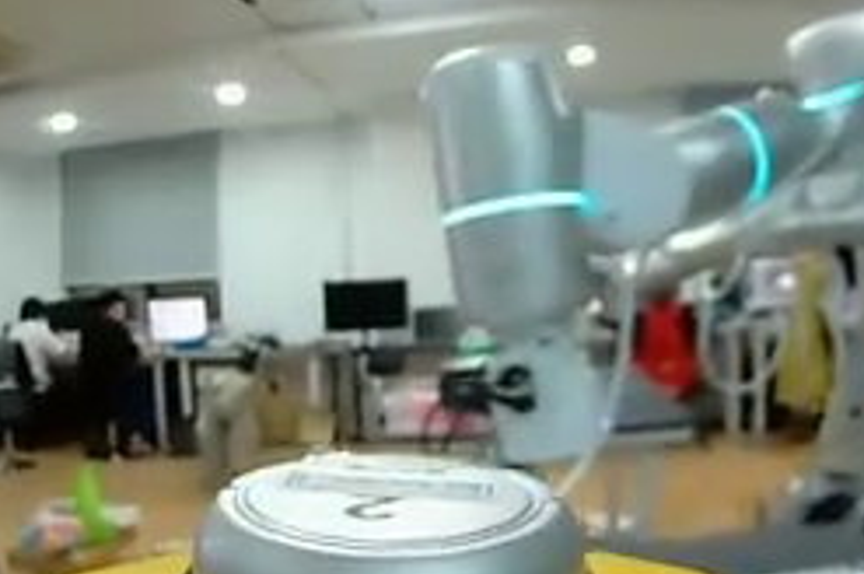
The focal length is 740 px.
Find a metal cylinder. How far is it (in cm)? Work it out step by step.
Pixel: (505, 131)
Edges: (492, 50), (533, 327)
Span in pixels = √((533 - 492)² + (327 - 50)²) = 280 px
Physical span ≈ 18.9 cm
Distance = focal length × physical span / span in pixels = 740 × 18.9 / 280 = 49.9 cm
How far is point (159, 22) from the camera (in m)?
3.772
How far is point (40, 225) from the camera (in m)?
5.499
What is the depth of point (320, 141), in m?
5.158
